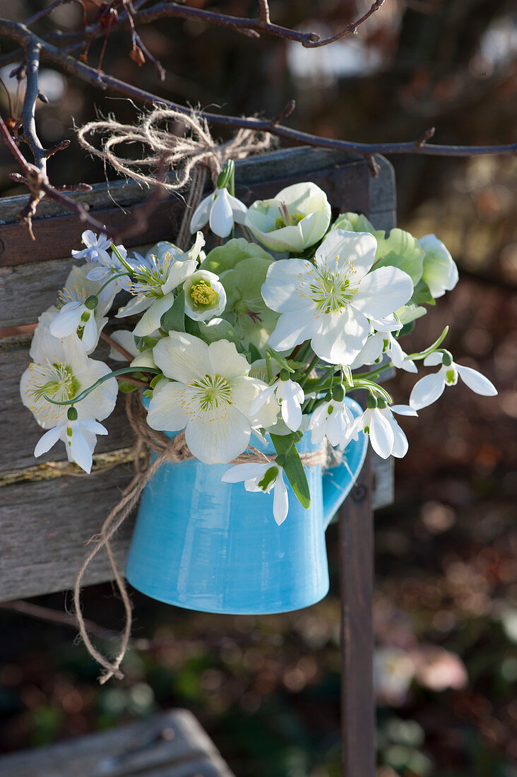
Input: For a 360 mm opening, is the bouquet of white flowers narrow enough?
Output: Yes
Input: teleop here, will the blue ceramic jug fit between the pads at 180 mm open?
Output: Yes
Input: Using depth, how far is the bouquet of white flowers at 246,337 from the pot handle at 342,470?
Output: 118 mm
